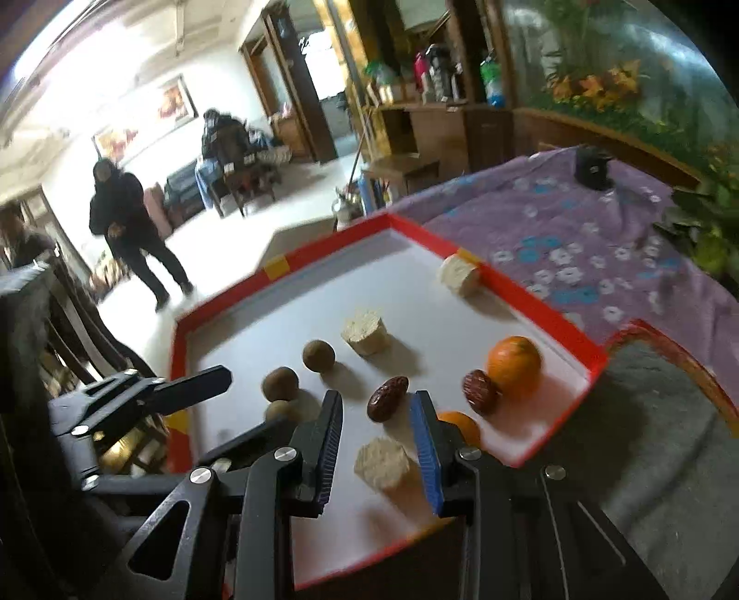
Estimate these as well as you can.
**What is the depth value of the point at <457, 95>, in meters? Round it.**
I'd say 1.14 m.

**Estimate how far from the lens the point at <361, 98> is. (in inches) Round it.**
It's about 58 in away.

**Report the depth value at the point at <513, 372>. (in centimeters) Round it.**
14 cm from the camera.

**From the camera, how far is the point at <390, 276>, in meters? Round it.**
Around 0.25 m.

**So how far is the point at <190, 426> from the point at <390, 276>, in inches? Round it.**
About 8 in.

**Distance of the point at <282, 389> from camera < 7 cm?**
nope

